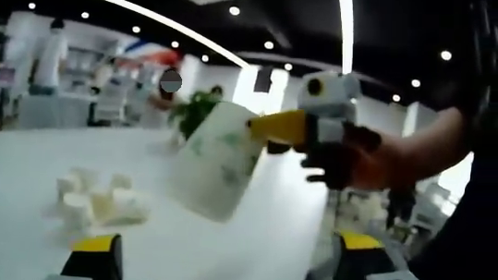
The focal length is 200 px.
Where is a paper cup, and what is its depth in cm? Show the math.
Pixel: (215, 163)
Edges: (193, 211), (242, 107)
Span in pixels = √((242 - 193)² + (211 - 107)²) = 115 px
True span ≈ 8.7 cm
Distance = focal length · true span / span in pixels = 200 · 8.7 / 115 = 15.1 cm
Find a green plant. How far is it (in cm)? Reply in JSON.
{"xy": [190, 114], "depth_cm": 82.3}
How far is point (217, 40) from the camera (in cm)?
461.1
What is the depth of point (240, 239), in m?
0.406
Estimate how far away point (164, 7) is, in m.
3.208
